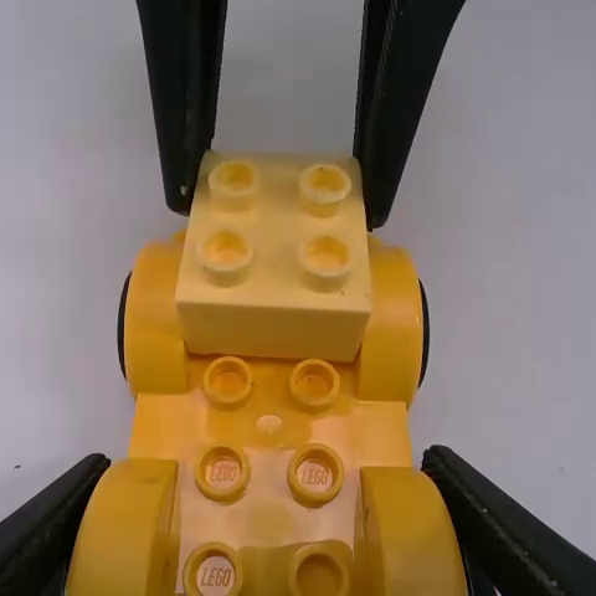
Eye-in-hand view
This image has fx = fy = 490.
Find the depth of the hollow yellow plastic block at [273, 284].

around 8.0 centimeters

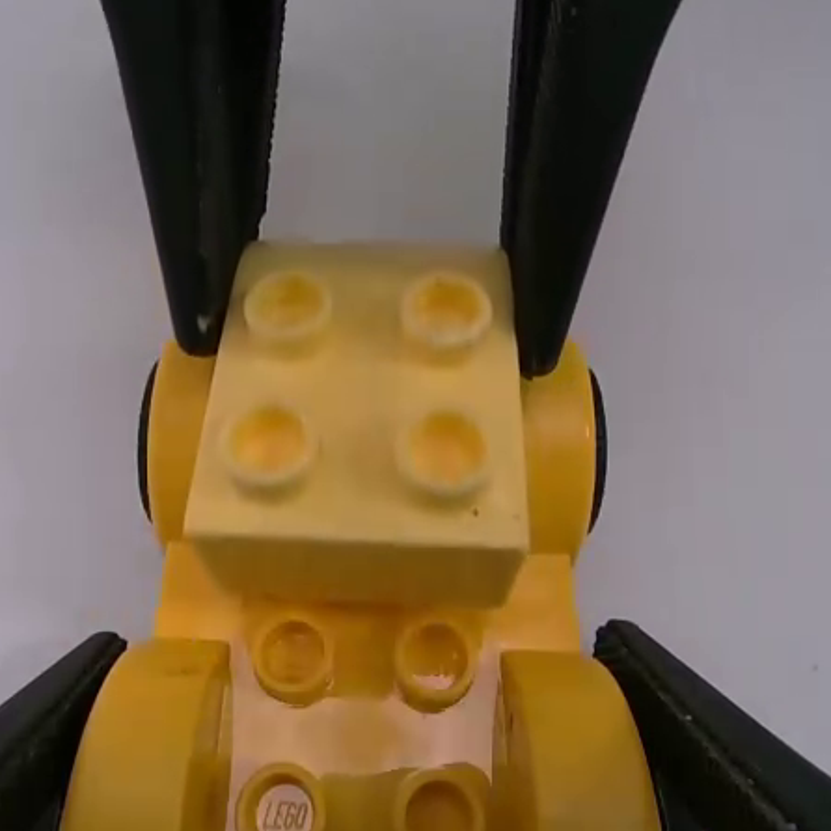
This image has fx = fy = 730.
Find the depth of the hollow yellow plastic block at [351, 533].

around 7.2 centimeters

